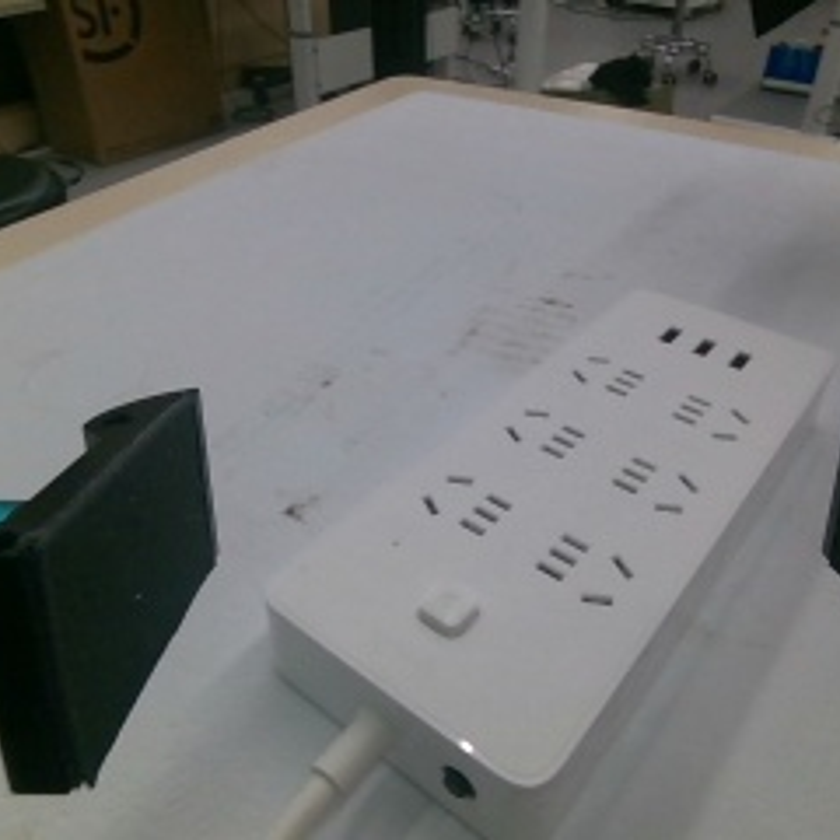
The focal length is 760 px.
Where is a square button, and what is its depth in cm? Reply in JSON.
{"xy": [449, 617], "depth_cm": 18.5}
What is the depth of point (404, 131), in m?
0.592
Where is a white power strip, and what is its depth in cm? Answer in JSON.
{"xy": [568, 526], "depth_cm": 21.3}
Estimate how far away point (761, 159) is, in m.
0.560
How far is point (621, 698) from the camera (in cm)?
17.9
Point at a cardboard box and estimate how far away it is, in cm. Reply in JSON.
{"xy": [131, 68], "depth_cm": 240.6}
